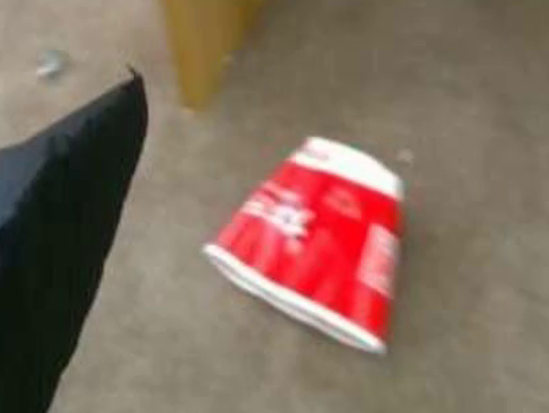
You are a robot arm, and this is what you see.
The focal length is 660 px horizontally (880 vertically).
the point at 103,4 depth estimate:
809 millimetres
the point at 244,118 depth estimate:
662 millimetres
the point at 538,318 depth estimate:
492 millimetres
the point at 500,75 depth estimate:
644 millimetres
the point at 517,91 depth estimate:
629 millimetres
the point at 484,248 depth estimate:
535 millimetres
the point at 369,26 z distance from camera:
719 millimetres
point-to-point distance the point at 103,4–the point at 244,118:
257 millimetres
